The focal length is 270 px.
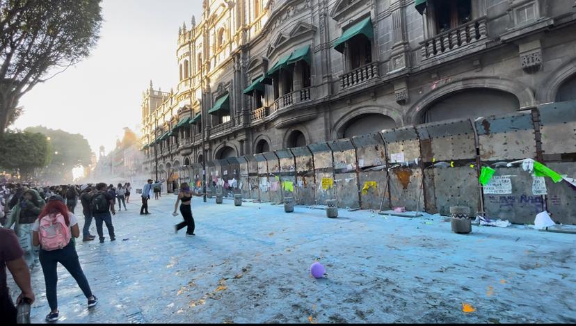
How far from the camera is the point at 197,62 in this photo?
35062 mm

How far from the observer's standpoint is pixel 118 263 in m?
5.68

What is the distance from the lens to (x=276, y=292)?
12.4 ft

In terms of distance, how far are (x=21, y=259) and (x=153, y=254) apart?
394 centimetres

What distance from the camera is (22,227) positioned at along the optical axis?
5895 mm

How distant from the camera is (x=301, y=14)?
59.5 ft

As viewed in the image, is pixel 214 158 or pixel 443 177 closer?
pixel 443 177

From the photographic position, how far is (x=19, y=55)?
51.9ft

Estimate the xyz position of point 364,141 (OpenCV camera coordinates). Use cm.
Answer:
(328, -92, 1155)

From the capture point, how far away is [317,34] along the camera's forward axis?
1741cm

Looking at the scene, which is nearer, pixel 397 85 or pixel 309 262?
pixel 309 262

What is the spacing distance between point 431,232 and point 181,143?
3536 centimetres

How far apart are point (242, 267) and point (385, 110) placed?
11.4 meters

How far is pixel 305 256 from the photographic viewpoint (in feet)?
17.7

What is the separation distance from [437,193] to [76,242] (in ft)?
37.6

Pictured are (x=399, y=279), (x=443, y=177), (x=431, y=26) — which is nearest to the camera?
(x=399, y=279)

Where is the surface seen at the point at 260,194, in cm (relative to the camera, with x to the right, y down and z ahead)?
(-180, 210, 1772)

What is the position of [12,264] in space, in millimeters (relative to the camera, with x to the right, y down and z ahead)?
(-2403, 885, 2357)

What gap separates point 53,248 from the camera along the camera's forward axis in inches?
136

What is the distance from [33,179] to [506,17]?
83549mm

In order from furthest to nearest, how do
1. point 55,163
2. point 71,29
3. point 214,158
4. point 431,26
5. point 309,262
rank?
point 55,163 → point 214,158 → point 71,29 → point 431,26 → point 309,262

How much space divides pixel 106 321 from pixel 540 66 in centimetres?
1296

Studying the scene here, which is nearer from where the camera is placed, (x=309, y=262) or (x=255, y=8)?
(x=309, y=262)
